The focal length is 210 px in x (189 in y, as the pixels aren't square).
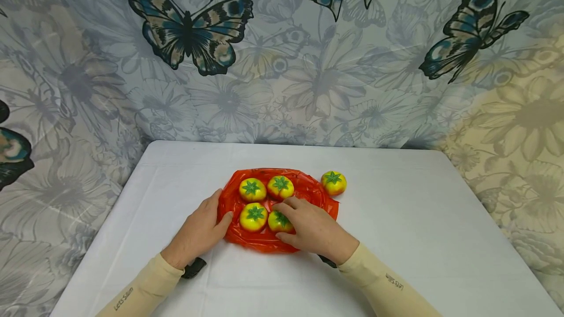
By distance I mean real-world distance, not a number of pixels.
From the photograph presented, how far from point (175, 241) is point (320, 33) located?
0.534 meters

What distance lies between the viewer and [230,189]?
50.2 cm

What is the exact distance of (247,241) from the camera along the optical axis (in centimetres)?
44.2

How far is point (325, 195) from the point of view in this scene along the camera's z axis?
51.6cm

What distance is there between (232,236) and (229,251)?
0.161ft

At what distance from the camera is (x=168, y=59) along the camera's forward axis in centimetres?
44.7

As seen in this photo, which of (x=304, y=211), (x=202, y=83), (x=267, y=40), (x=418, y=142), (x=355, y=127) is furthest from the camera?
(x=418, y=142)

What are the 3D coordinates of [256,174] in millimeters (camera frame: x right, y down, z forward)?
(-55, 52, 587)

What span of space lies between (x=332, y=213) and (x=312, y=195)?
6.8cm

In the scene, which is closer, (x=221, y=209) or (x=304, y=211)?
(x=304, y=211)

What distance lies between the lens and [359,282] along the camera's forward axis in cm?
33.5

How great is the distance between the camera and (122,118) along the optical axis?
58.8cm

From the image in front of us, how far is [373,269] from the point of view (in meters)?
0.331

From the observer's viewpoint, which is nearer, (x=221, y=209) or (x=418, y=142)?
(x=221, y=209)

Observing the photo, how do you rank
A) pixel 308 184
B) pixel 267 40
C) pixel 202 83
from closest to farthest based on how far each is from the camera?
pixel 267 40, pixel 202 83, pixel 308 184

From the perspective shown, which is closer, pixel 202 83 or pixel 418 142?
pixel 202 83

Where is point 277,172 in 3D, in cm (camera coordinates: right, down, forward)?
(0.6, 4.4, 58.7)

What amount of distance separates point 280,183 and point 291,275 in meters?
0.225

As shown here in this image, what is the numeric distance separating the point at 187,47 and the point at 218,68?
75mm

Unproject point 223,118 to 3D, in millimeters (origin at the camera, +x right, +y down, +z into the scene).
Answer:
(-152, -131, 604)

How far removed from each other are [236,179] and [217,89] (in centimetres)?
25.8

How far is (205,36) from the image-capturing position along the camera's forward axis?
16.32 inches

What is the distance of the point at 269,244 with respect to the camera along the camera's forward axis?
452mm
